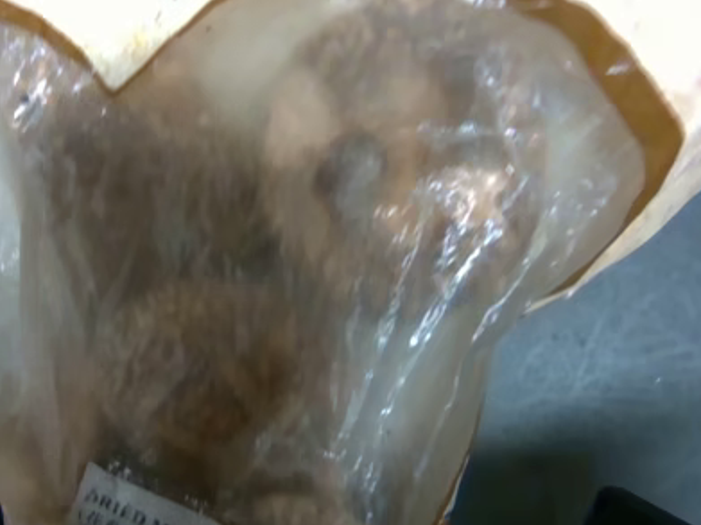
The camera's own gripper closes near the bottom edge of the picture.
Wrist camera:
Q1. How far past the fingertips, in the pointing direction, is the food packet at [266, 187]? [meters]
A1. 0.02 meters ahead.

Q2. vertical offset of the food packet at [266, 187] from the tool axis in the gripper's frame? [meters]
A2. Go 0.05 meters up.

